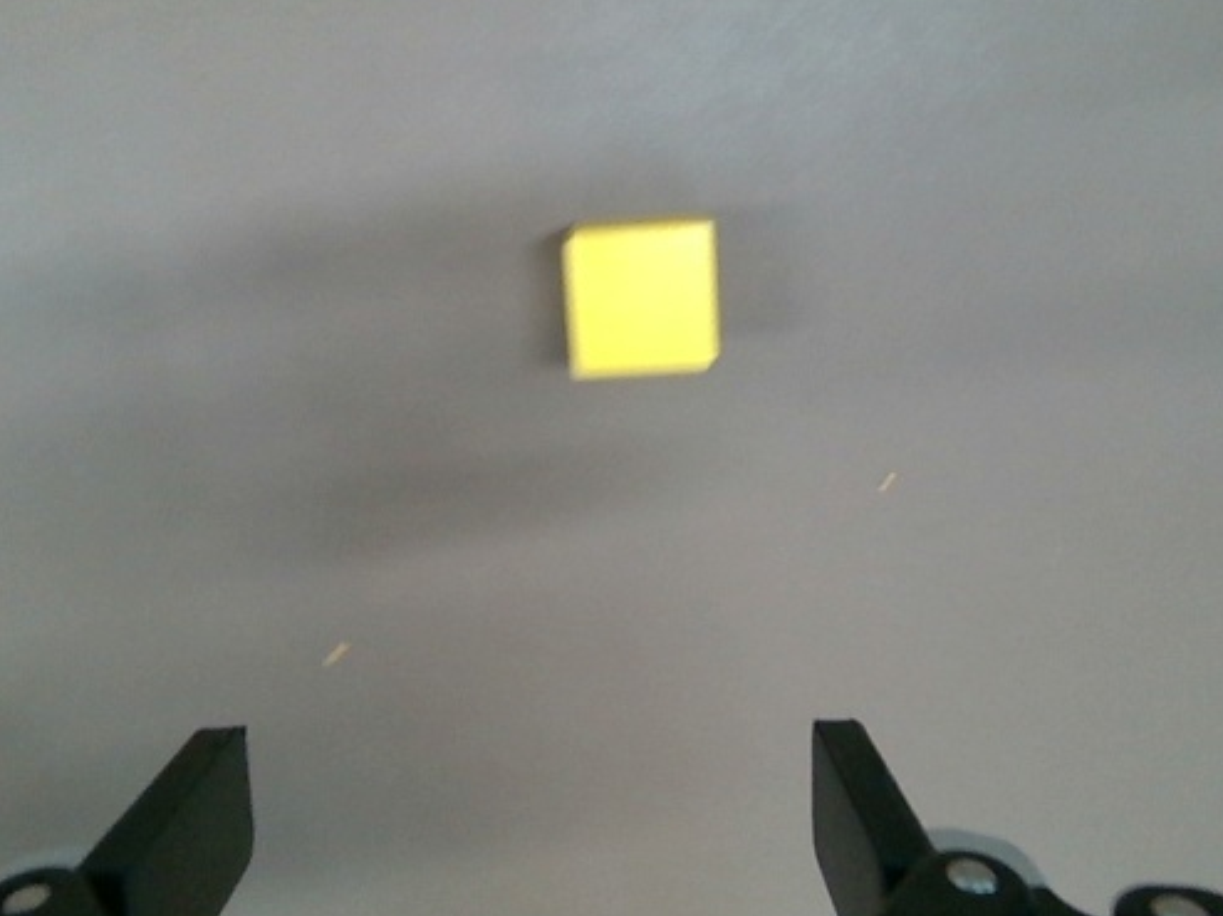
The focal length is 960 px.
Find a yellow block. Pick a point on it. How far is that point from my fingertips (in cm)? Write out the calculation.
Where the fingertips would meet: at (532, 741), depth ≈ 16.4 cm
Yellow block: at (642, 276), depth ≈ 33.2 cm
Forward = object depth − fingertip depth = 33.2 − 16.4 = 16.8 cm
Right of the fingertips ≈ 2.7 cm
Down from the fingertips ≈ -10.0 cm
Straight-line distance = √(forward² + right² + down²) = √(16.8² + 2.7² + (-10.0)²) = 19.7 cm
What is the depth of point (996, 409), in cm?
39.0
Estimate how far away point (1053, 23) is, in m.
0.352
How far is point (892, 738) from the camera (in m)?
0.429
